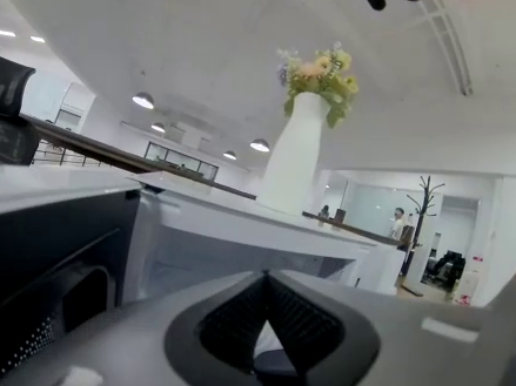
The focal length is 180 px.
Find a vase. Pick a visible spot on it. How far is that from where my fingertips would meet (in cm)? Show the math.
Where the fingertips would meet: pixel (272, 269), depth ≈ 11.0 cm
Vase: pixel (285, 191), depth ≈ 30.8 cm
Ahead = object depth - fingertip depth = 30.8 - 11.0 = 19.8 cm
Right of the fingertips ≈ 3.5 cm
Down from the fingertips ≈ -4.6 cm
Distance = √(ahead² + right² + down²) = √(19.8² + 3.5² + (-4.6)²) = 20.6 cm
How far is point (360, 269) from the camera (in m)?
0.257
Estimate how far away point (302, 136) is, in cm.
32.0
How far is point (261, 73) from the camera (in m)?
3.160
